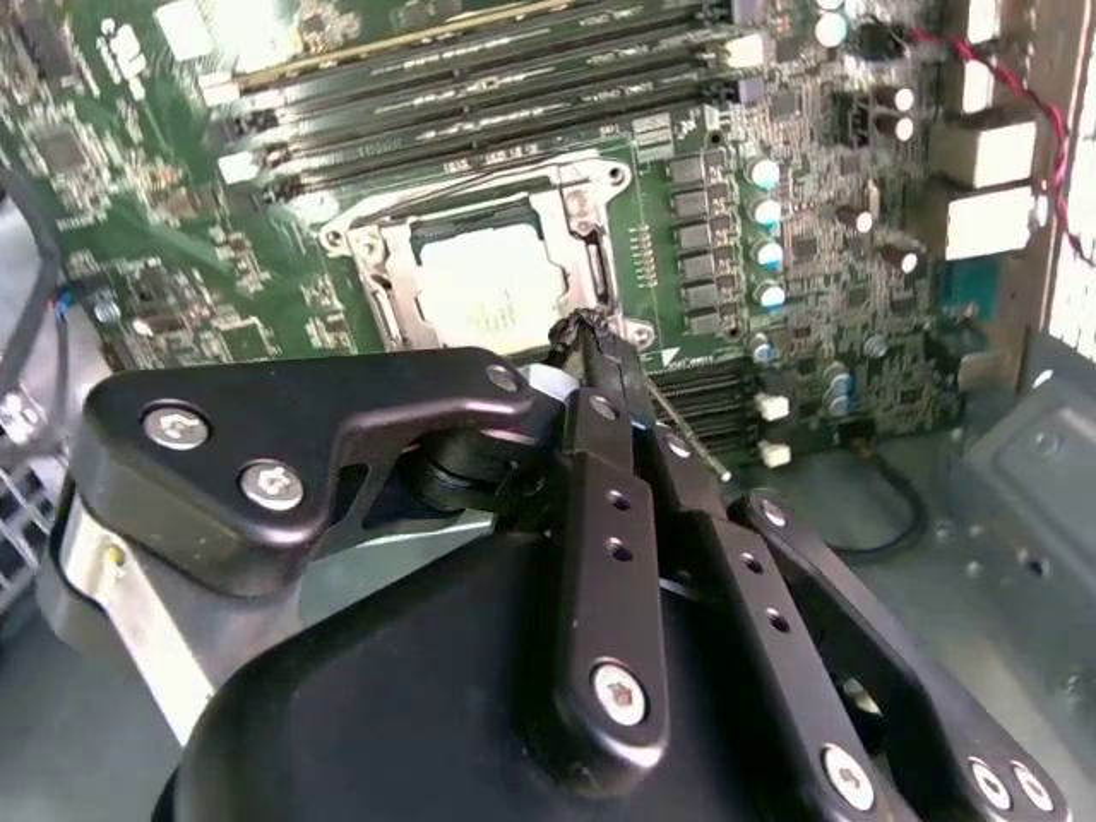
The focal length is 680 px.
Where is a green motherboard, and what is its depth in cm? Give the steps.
Position in the image: (276, 178)
Edges: (60, 230), (905, 230)
Size in the image = 905 - 60 = 845 px
Real size ≈ 28.1 cm
Depth = focal length × real size / size in the image = 680 × 28.1 / 845 = 22.6 cm
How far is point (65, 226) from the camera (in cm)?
22.4
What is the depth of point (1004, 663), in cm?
17.6
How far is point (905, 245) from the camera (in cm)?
22.1
